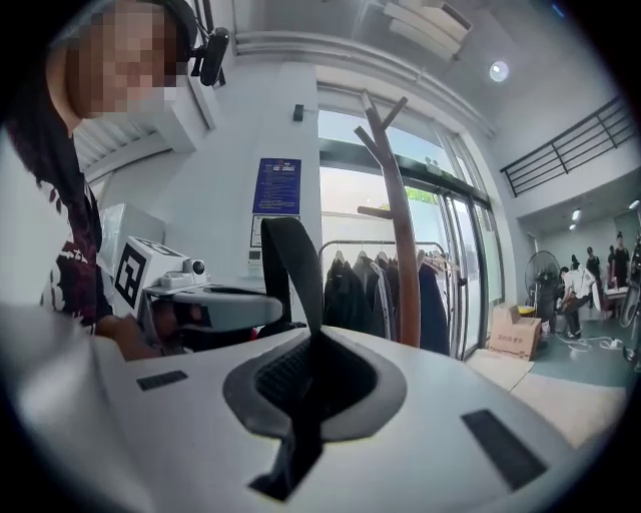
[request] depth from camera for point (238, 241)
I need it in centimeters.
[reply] 85 centimeters
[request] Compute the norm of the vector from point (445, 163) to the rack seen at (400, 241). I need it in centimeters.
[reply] 318 centimeters
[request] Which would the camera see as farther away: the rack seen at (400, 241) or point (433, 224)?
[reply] point (433, 224)
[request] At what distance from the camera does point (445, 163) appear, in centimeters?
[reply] 201 centimeters
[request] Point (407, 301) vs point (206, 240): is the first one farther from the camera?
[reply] no
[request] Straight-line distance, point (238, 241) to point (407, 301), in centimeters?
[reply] 91 centimeters
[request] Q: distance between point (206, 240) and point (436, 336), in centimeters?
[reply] 145 centimeters
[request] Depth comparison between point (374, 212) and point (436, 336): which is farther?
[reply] point (436, 336)
